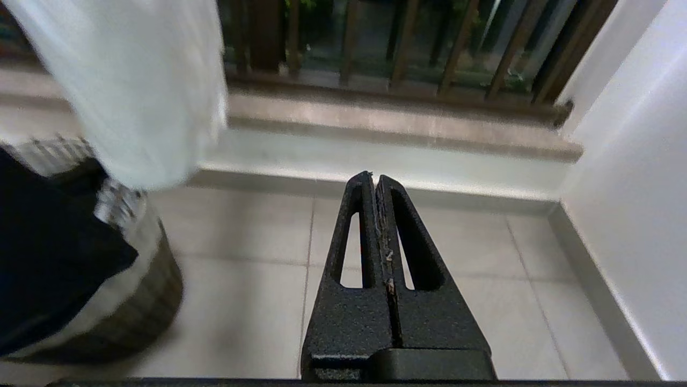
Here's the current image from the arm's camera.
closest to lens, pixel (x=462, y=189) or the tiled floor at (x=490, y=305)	The tiled floor at (x=490, y=305)
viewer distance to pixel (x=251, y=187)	101.7 centimetres
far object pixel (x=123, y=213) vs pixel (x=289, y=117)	Pixel (x=289, y=117)
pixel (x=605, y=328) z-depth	83.0 centimetres
